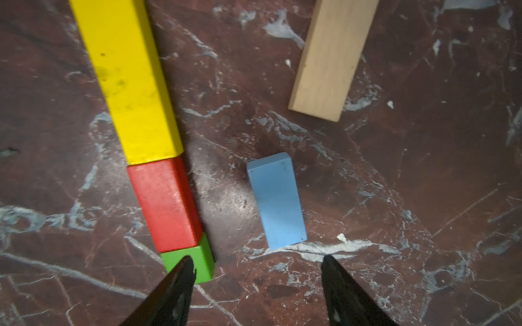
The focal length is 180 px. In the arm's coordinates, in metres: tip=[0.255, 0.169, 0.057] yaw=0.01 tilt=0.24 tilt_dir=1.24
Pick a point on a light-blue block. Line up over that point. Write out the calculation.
Light-blue block: at (276, 201)
Where the gripper would land: (252, 215)
Gap right in the image ≈ 0.015 m
Gap up in the image ≈ 0.018 m
Image right, in the arm's axes = (cos(yaw), sin(yaw)) = (cos(0.01), sin(0.01)) = (1.000, 0.010)
Image up, in the arm's axes = (-sin(yaw), cos(yaw)) = (-0.010, 1.000)
Move = gap right * image right + gap up * image up = 0.015 * (1.000, 0.010) + 0.018 * (-0.010, 1.000) = (0.015, 0.018) m
Target = tip + move = (0.255, 0.169) + (0.015, 0.018) = (0.270, 0.187) m
Length of the move = sqrt(0.015^2 + 0.018^2) = 0.023 m
Lined up to begin with (within 0.02 m)? 0.023 >= 0.02, so no
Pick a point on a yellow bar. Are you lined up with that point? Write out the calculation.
Yellow bar: at (130, 79)
Where the gripper would land: (252, 215)
Gap right in the image ≈ -0.067 m
Gap up in the image ≈ 0.088 m
Image right, in the arm's axes = (cos(yaw), sin(yaw)) = (cos(0.01), sin(0.01)) = (1.000, 0.010)
Image up, in the arm's axes = (-sin(yaw), cos(yaw)) = (-0.010, 1.000)
Move = gap right * image right + gap up * image up = -0.067 * (1.000, 0.010) + 0.088 * (-0.010, 1.000) = (-0.068, 0.087) m
Target = tip + move = (0.255, 0.169) + (-0.068, 0.087) = (0.187, 0.256) m
Length of the move = sqrt((-0.068)^2 + 0.087^2) = 0.110 m
Lined up (within 0.02 m)? 0.110 >= 0.02, so no
